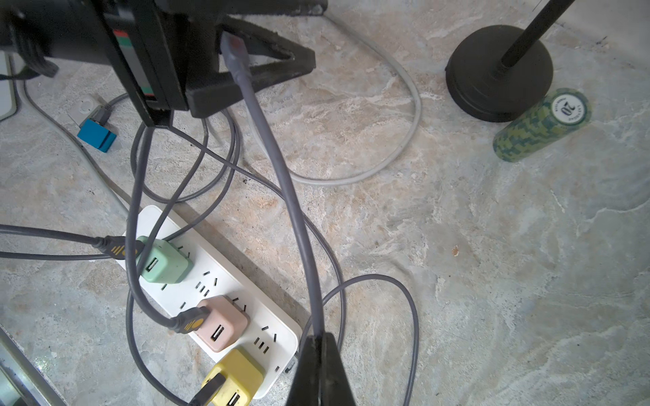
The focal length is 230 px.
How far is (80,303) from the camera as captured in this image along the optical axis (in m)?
0.283

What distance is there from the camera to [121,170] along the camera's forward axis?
1.019 feet

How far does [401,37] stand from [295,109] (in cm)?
17.6

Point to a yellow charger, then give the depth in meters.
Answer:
[235,377], 0.203 meters

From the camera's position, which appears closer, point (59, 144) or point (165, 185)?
point (165, 185)

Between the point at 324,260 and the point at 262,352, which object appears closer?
the point at 262,352

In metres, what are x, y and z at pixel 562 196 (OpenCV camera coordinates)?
(0.287, -0.021, 0.263)

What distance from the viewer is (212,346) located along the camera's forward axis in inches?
7.70

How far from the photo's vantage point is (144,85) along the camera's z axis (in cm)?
12.7

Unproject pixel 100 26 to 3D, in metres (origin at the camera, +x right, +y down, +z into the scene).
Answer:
(-0.096, -0.079, 0.102)

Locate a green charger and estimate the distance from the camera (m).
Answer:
[163, 261], 0.213 m

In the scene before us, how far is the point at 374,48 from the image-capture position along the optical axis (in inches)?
12.20

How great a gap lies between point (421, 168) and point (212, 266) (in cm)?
26.8

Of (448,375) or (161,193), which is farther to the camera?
(161,193)

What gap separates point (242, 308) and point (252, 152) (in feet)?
0.586

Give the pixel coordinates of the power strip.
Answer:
(225, 277)

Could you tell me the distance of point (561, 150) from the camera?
0.895 feet

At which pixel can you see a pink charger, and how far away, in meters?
(222, 323), 0.197 meters

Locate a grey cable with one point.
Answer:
(281, 168)

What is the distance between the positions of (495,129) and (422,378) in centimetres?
28.6

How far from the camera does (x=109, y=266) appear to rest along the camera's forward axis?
289mm

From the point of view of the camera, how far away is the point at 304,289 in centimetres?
26.6
